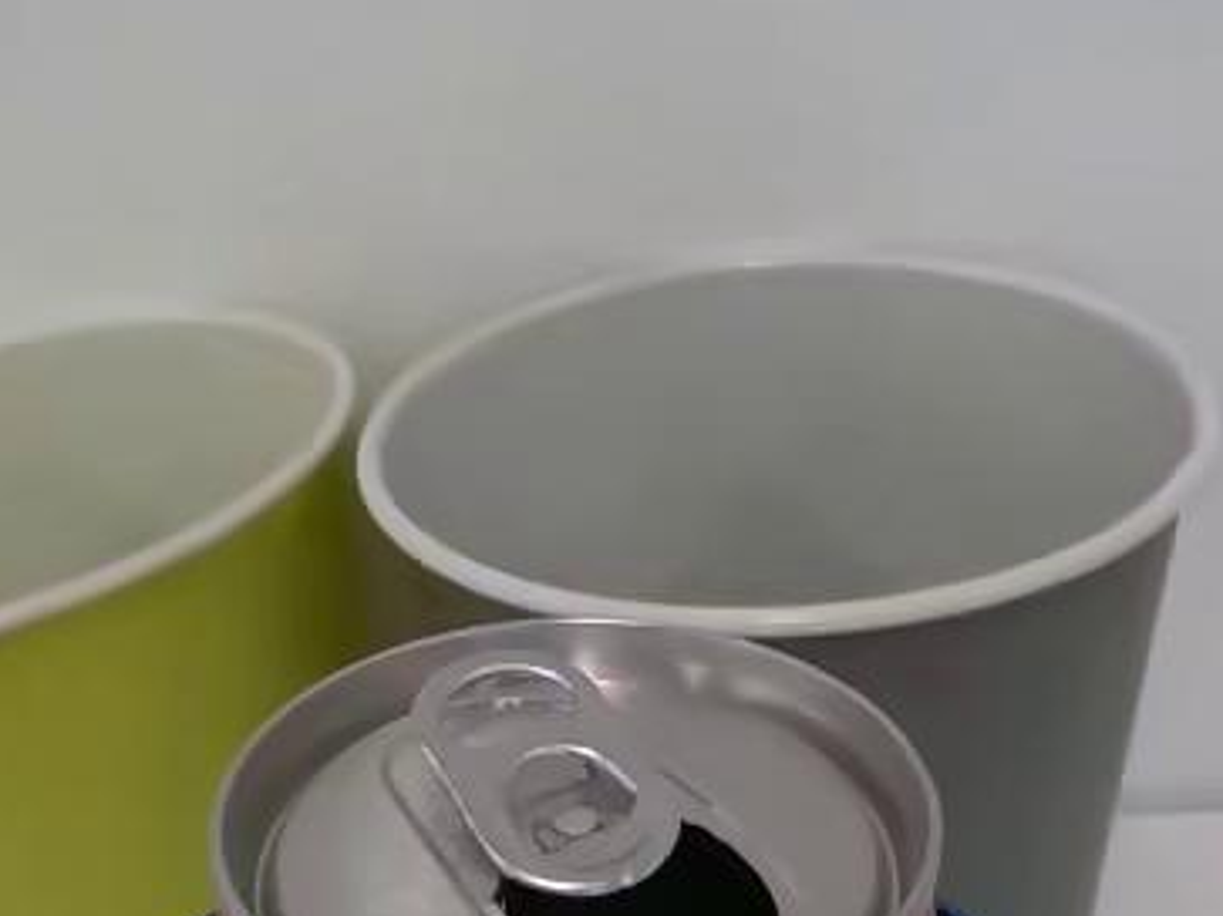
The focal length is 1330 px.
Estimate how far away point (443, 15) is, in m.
0.403
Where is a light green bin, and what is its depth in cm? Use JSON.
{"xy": [28, 688], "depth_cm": 28.9}
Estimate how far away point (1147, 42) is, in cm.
38.7
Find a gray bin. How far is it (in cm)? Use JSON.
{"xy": [823, 553], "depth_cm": 44.1}
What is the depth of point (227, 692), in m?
0.324
